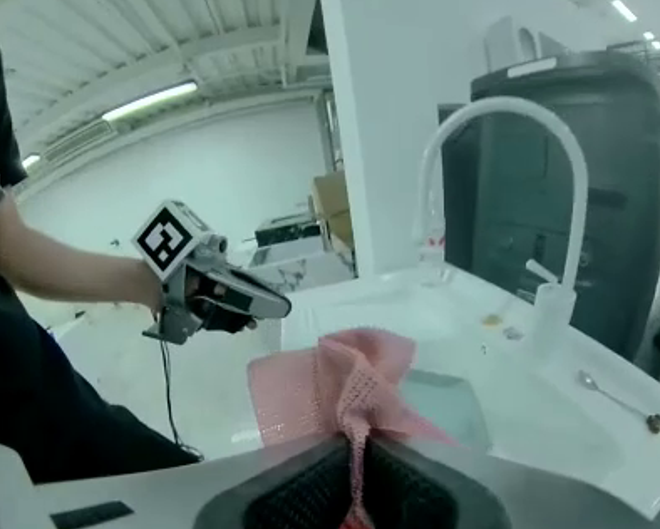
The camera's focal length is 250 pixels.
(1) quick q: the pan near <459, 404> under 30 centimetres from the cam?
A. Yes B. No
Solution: B
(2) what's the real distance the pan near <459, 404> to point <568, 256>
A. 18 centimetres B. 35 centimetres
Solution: B
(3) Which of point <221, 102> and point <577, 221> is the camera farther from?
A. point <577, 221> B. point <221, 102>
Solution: B
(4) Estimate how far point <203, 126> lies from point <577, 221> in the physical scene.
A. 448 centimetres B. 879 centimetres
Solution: A
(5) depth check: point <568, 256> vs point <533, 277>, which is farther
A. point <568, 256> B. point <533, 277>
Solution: B
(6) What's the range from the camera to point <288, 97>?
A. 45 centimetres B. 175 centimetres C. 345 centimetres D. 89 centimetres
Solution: C
